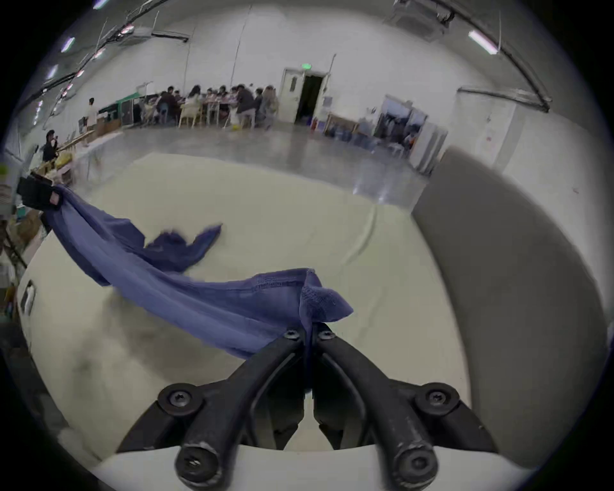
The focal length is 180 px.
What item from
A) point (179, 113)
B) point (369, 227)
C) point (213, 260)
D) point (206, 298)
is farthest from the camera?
point (179, 113)

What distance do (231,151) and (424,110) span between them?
6401mm

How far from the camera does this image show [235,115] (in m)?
3.39

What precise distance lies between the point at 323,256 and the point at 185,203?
0.58 metres

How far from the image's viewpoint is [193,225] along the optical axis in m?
0.54

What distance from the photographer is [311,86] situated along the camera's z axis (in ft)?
15.18

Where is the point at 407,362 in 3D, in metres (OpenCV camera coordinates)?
(0.263, 0.304, 0.361)

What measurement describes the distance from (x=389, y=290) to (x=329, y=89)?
21.329ft

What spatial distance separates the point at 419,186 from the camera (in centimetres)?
369.3

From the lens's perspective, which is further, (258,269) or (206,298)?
(258,269)

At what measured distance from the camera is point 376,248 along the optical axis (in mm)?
661

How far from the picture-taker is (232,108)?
333.8cm

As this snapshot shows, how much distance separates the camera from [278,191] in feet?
2.67

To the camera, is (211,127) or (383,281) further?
(211,127)

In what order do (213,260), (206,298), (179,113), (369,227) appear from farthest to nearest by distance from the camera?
(179,113)
(369,227)
(213,260)
(206,298)

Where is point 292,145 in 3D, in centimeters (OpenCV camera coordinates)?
(-28.8, -202.0, 332.4)

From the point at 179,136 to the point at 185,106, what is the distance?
1.31 metres

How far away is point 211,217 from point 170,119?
598.8cm

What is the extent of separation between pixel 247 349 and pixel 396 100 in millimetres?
7138

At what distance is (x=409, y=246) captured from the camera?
2.390ft

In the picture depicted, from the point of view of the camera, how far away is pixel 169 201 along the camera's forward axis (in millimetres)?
607

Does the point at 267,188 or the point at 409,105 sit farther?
the point at 409,105

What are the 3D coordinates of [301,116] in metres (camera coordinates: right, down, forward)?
(-0.214, -4.688, 5.548)
